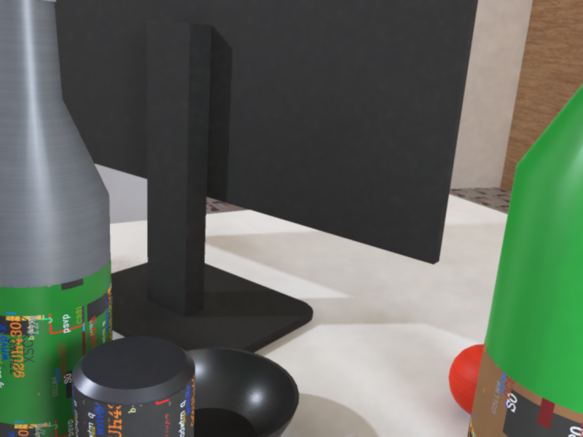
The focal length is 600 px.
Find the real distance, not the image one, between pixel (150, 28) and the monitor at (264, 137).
About 0.144 meters
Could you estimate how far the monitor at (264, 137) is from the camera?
About 0.508 meters
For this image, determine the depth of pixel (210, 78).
About 0.534 meters
